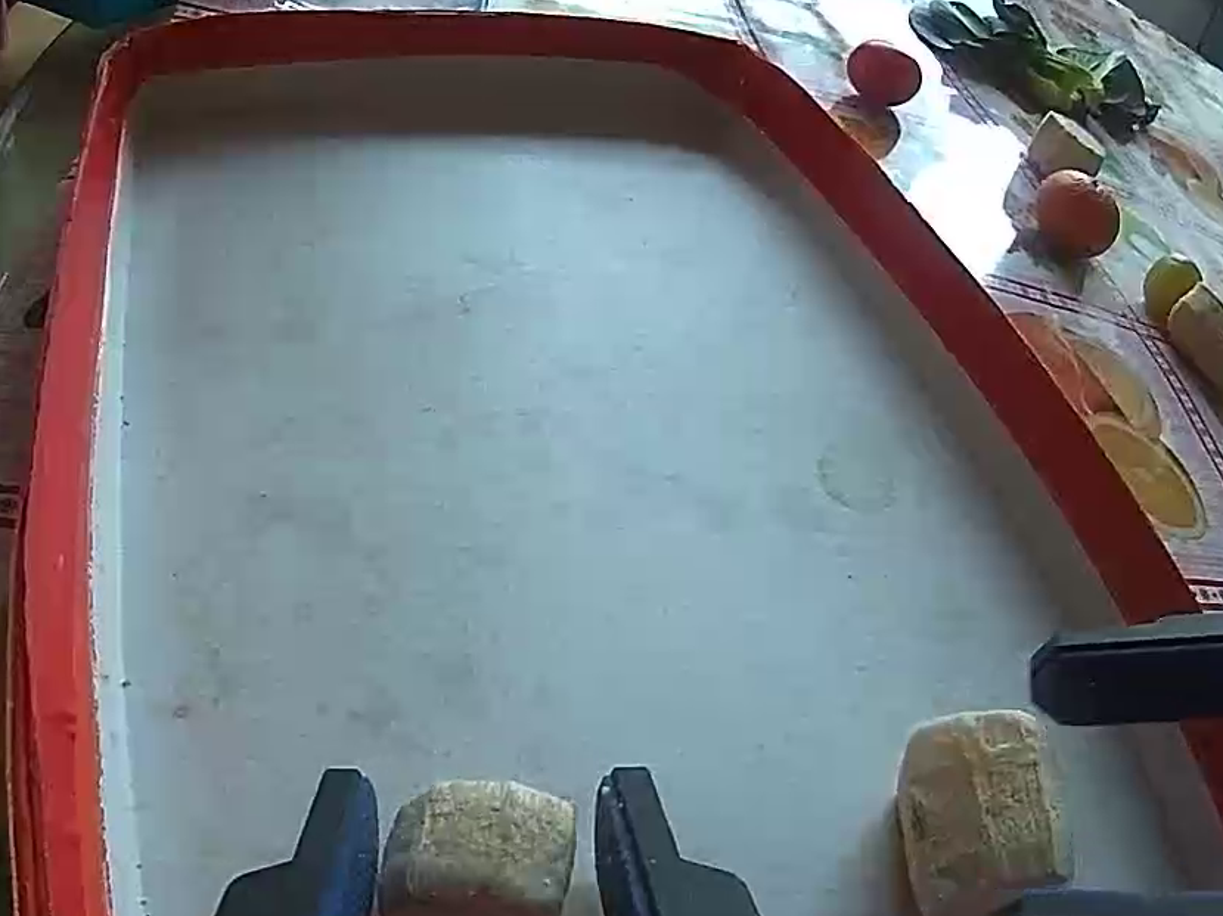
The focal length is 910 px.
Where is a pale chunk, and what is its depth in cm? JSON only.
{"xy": [474, 860], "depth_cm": 10.7}
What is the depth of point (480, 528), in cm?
16.7
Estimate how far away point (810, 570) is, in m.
0.17
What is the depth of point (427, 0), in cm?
28.4
